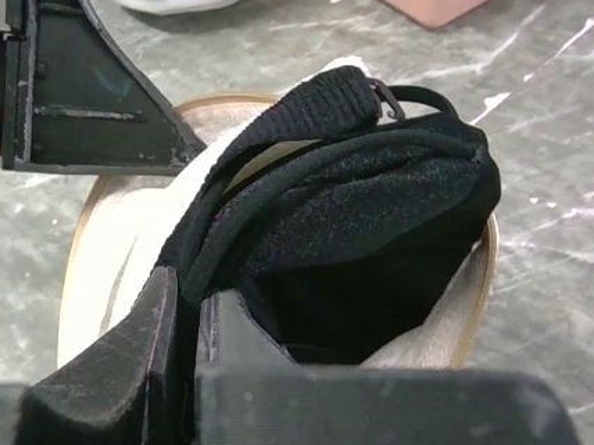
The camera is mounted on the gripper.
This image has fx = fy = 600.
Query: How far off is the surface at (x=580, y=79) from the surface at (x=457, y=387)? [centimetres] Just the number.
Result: 49.1
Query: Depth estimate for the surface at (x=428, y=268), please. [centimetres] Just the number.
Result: 16.0
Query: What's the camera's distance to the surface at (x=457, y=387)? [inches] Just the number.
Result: 1.4
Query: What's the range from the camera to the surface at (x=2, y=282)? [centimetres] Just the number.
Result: 38.9
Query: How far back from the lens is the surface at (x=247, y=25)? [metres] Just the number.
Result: 0.530
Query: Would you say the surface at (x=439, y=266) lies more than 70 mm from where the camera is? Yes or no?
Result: yes
